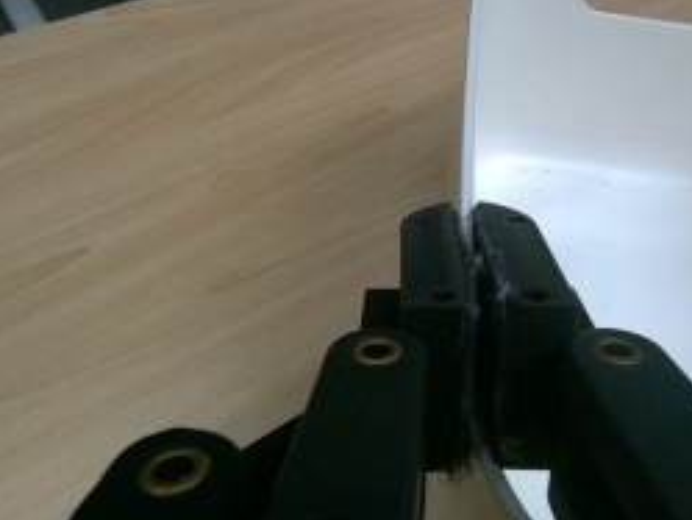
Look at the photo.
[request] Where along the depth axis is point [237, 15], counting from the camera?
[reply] About 41.5 cm.
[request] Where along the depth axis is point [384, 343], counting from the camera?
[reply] About 7.6 cm.
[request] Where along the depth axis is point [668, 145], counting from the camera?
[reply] About 28.0 cm.
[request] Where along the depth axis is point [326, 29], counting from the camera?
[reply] About 40.5 cm.
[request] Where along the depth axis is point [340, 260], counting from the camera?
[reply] About 28.3 cm.
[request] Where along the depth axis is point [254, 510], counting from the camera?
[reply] About 6.6 cm.
